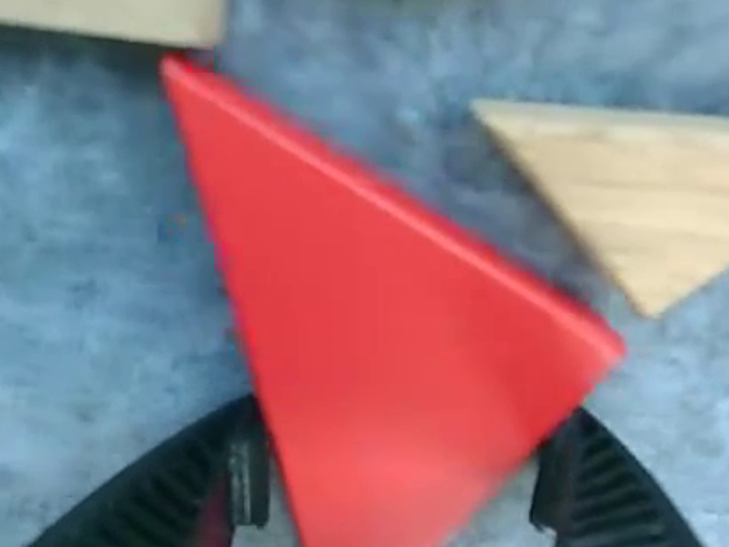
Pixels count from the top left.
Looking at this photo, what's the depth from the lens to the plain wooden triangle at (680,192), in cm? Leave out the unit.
9.2
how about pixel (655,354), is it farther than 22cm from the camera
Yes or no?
no
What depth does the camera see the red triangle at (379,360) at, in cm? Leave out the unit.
9.9
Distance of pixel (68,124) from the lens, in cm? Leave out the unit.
9.3
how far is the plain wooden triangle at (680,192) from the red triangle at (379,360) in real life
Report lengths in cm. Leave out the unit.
3.9
